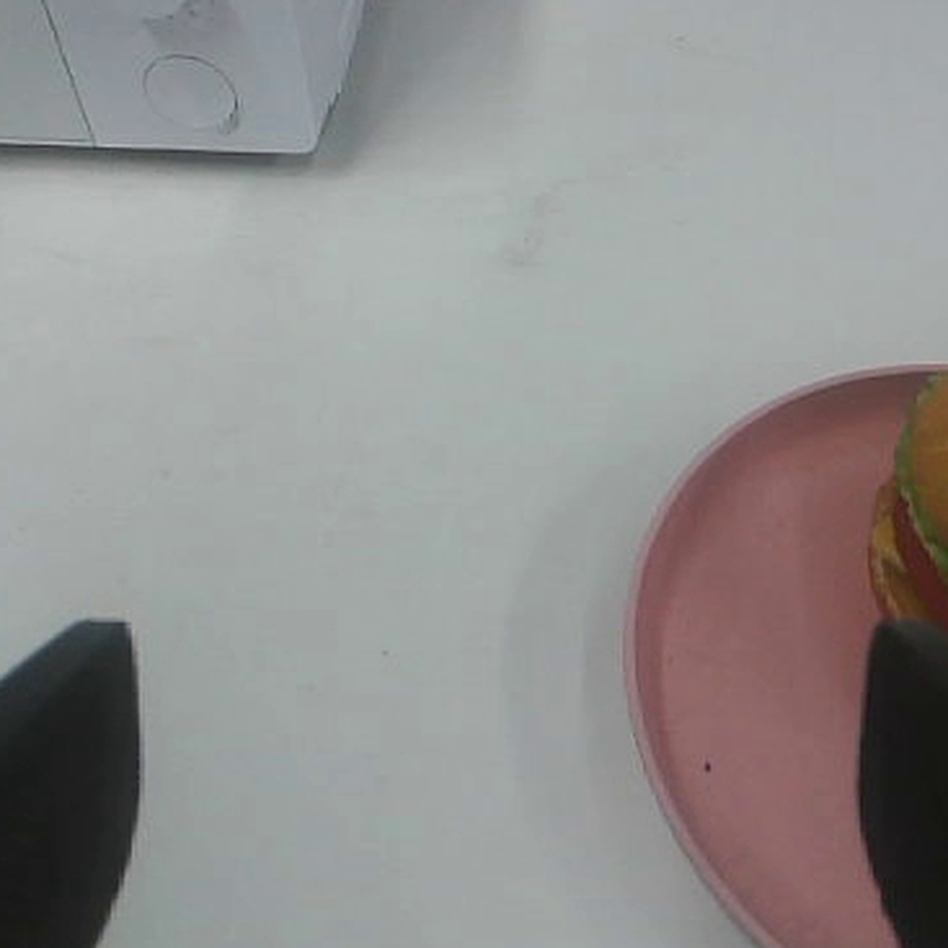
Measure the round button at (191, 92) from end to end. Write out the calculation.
Real span ≈ 3.6 cm
Endpoints: (147, 71), (235, 114)
Span in pixels = √((235 - 147)² + (114 - 71)²) = 98 px
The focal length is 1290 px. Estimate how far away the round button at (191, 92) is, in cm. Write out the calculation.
Depth = focal length · real span / span in pixels = 1290 · 3.6 / 98 = 47.4 cm
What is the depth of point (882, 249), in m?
0.50
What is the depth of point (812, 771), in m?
0.36
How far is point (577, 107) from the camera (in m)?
0.57
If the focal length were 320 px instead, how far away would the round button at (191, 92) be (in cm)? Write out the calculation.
Depth = focal length · real span / span in pixels = 320 · 3.6 / 98 = 11.8 cm
